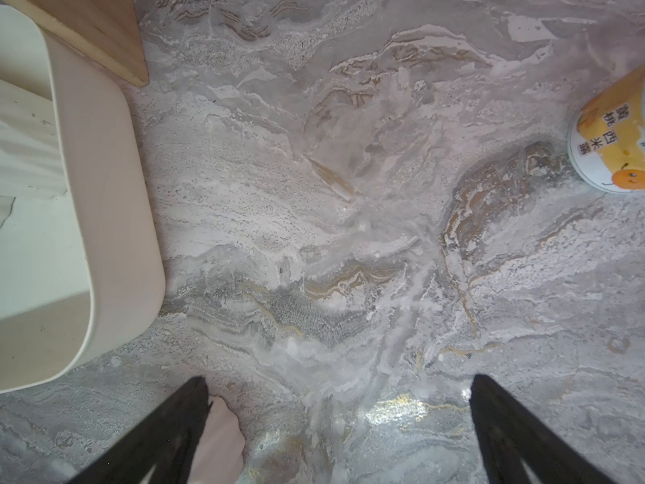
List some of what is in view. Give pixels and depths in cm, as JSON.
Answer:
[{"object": "yellow tin can", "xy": [625, 138], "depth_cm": 15.3}, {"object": "box", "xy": [115, 209], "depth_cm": 21.7}]

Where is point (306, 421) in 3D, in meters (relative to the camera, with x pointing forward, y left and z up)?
(0.235, 0.013, -0.143)

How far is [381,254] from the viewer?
0.224 m

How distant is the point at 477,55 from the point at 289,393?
1.001 ft

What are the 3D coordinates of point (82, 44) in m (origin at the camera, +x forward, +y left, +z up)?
(0.215, 0.184, 0.142)

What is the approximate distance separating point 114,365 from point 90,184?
16.9cm

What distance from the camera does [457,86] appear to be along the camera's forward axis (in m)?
0.213

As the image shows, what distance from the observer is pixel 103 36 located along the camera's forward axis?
23.0 cm

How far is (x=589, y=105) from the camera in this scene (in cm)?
18.3

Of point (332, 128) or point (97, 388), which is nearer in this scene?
point (332, 128)

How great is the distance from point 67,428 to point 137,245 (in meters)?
0.202

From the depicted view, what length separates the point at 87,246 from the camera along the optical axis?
0.613ft

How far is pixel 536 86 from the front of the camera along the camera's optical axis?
201 mm

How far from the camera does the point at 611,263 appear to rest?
0.190 metres

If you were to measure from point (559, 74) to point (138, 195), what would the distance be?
0.358 m

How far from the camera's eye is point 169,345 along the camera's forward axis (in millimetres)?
262
